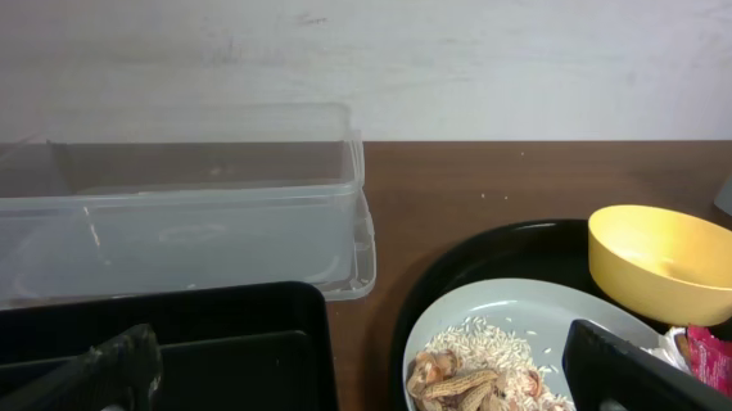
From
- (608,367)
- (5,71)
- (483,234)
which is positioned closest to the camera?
(608,367)

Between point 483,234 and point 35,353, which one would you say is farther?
point 483,234

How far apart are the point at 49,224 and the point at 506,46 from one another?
548mm

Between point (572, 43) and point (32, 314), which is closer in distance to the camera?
point (32, 314)

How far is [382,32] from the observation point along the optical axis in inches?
21.68

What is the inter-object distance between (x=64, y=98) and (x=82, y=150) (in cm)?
17.5

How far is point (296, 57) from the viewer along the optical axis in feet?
1.85

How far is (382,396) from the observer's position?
269mm

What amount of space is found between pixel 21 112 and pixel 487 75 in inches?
26.13

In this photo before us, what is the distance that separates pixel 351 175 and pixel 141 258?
0.17 m

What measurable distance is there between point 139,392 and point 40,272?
310 mm

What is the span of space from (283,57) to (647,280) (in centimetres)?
48.5

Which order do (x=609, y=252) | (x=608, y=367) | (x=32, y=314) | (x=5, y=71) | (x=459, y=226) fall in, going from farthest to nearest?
(x=5, y=71), (x=459, y=226), (x=609, y=252), (x=32, y=314), (x=608, y=367)

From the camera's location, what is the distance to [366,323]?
322 mm

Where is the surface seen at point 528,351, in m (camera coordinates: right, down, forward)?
(0.114, 0.103, 0.293)

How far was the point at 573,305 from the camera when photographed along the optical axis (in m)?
0.32

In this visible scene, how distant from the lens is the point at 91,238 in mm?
302

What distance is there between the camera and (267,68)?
1.869 ft

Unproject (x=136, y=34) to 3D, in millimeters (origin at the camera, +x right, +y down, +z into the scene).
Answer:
(-300, -224, 539)

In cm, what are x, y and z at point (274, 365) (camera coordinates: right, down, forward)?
(-6.3, 10.9, 28.7)

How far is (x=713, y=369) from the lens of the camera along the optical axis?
0.899 feet

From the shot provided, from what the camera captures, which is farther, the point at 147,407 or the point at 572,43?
the point at 572,43

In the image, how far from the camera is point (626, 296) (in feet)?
1.03
